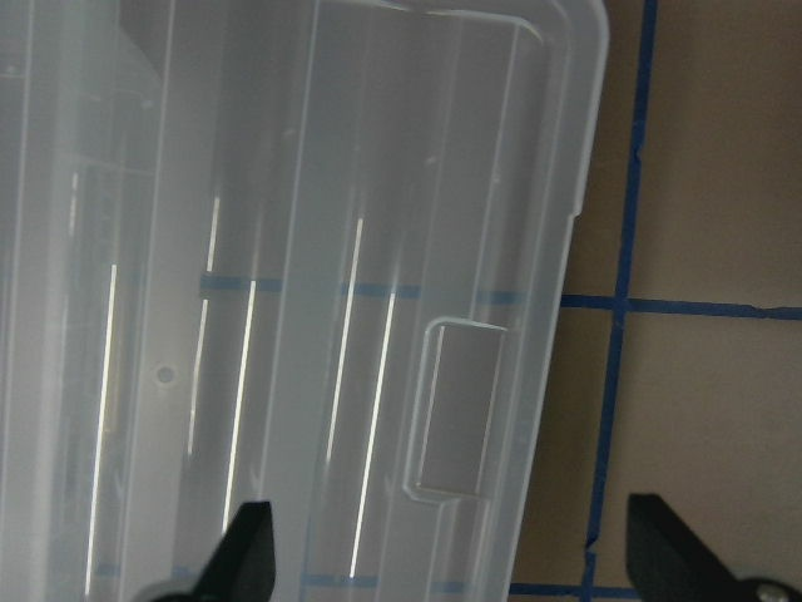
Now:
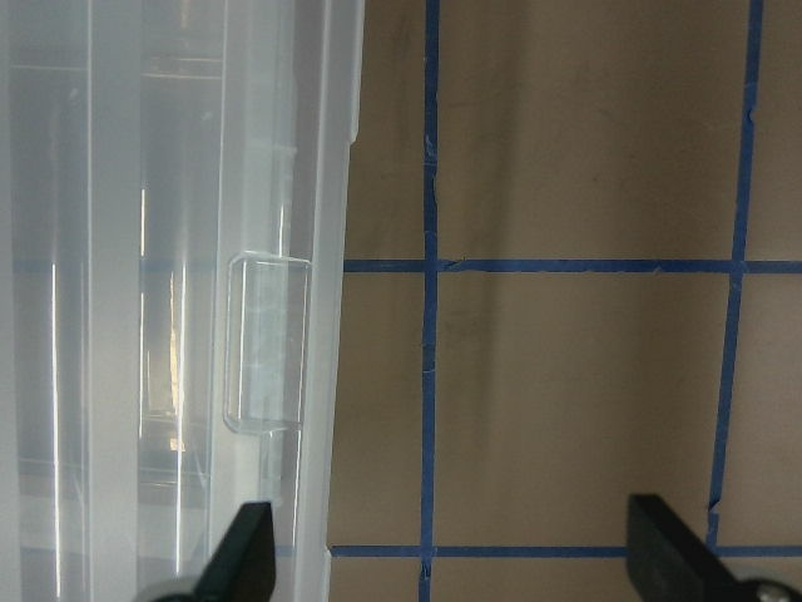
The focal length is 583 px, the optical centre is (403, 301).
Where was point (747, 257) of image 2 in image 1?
[630, 295]
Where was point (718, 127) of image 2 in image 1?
[605, 163]
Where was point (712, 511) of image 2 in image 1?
[589, 549]
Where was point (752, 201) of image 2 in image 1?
[637, 239]
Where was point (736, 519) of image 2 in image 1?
[613, 560]
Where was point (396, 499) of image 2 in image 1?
hidden
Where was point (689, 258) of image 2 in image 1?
[572, 293]
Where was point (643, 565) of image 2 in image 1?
on the gripper
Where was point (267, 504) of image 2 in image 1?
on the gripper
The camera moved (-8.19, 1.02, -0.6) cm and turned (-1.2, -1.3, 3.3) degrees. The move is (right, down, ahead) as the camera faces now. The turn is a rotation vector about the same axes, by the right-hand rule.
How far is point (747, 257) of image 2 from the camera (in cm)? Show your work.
In image 1: (630, 295)
Lens distortion: small
With the camera's turn undone = (630, 295) rotated by (1.2, 1.3, -3.3) degrees = (644, 269)
Parallax in x = 644 - 747 = -103 px
Pixels from centre = 644 - 403 = 241 px
Depth = (focal length · move right - pixels from centre · move ahead) / parallax = (583 · (-8.19) - 241 · (-0.6)) / (-103) = (-4774.77 - (-144.6)) / (-103) = -4630.17 / (-103) = 45.0 cm
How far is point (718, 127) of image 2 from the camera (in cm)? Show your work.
In image 1: (605, 163)
Lens distortion: small
With the camera's turn undone = (605, 163) rotated by (1.2, 1.3, -3.3) degrees = (612, 137)
Parallax in x = 612 - 718 = -106 px
Pixels from centre = 612 - 403 = 209 px
Depth = (focal length · move right - pixels from centre · move ahead) / parallax = (583 · (-8.19) - 209 · (-0.6)) / (-106) = (-4774.77 - (-125.4)) / (-106) = -4649.37 / (-106) = 43.9 cm
